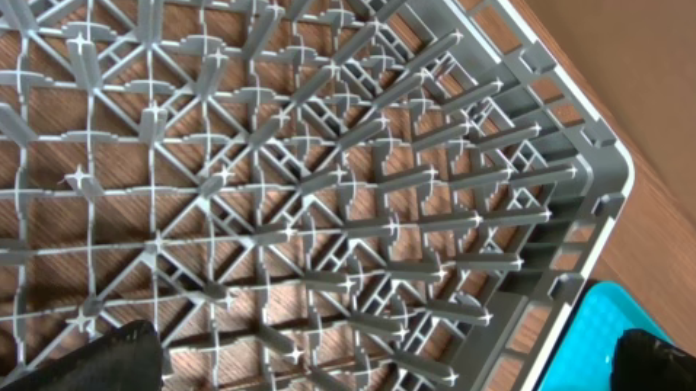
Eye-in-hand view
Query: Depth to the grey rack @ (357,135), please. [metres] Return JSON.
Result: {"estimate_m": 0.394}
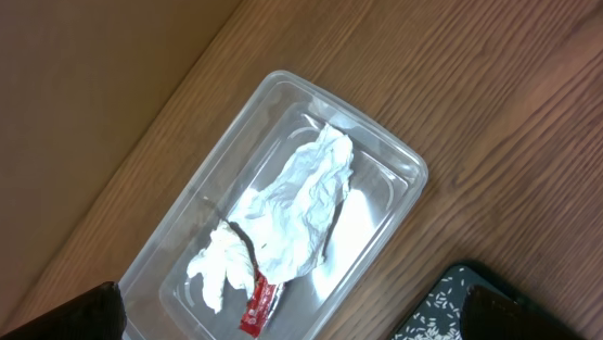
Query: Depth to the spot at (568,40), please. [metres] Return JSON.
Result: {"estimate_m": 0.379}
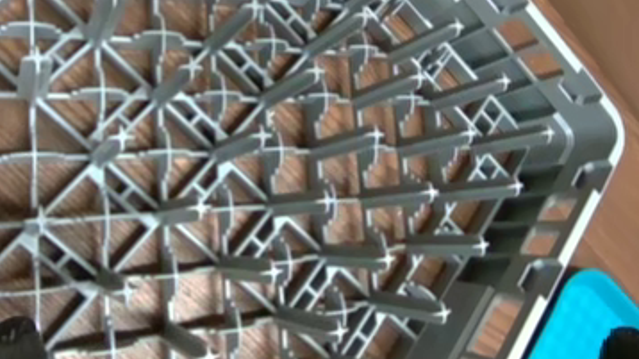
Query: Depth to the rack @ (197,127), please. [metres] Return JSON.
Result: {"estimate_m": 0.382}
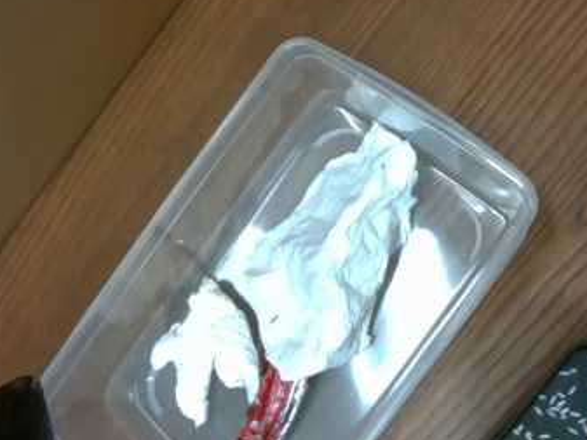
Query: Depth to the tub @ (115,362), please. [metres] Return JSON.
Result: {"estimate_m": 0.456}
